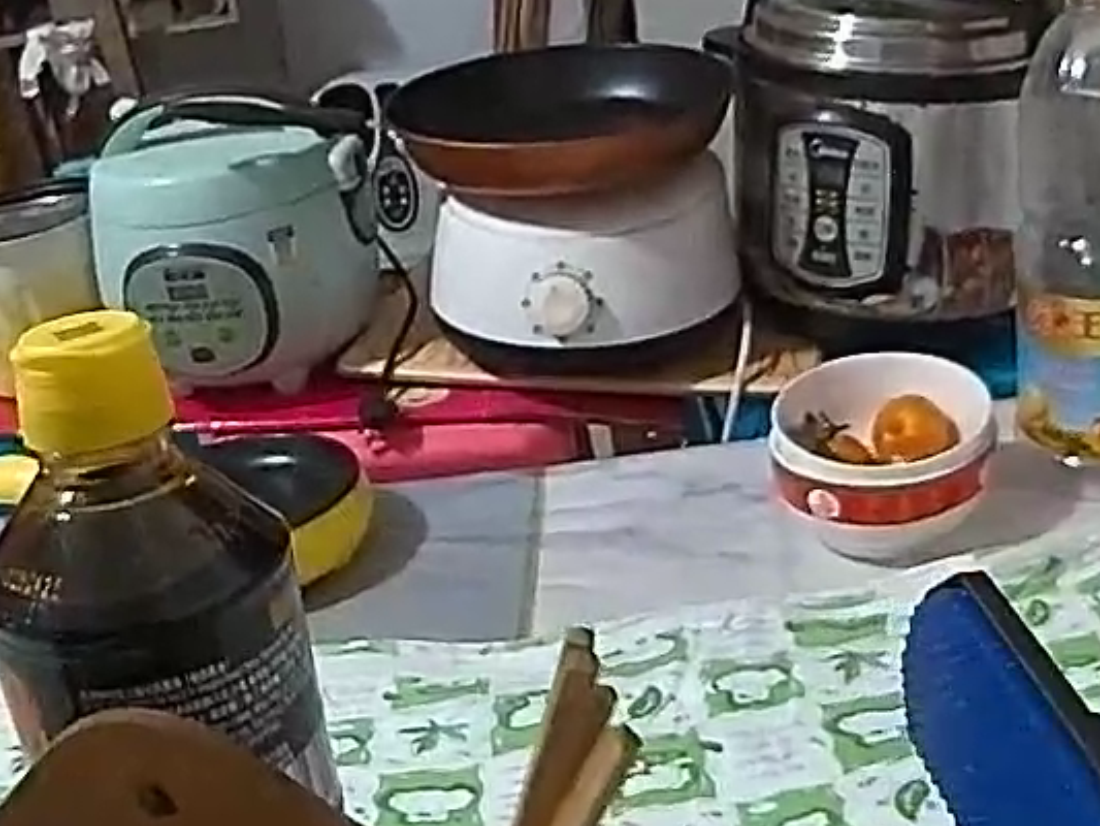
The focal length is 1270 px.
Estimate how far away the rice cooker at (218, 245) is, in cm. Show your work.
Physical span: about 20.4 cm
Edges: (93, 245), (366, 245)
Apparent span = 366 - 93 = 273 px
Depth = focal length * physical span / apparent span = 1270 * 20.4 / 273 = 94.9 cm
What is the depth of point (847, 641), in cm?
52.7
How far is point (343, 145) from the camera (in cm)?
94.2
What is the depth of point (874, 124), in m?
0.79
